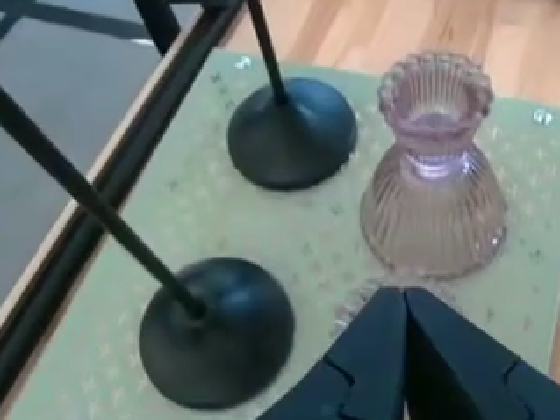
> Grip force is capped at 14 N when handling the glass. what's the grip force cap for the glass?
14 N
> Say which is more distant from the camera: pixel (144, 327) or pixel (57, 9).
Pixel (57, 9) sits farther back.
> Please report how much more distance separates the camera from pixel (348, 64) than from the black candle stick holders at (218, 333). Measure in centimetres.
Around 28.3 cm, I think.
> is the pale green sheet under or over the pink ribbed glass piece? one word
Under
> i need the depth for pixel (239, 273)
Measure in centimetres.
26.3 cm from the camera.
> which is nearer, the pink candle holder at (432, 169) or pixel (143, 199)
That's the pink candle holder at (432, 169).
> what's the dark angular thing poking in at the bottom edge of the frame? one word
Gripper
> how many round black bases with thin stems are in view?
Two
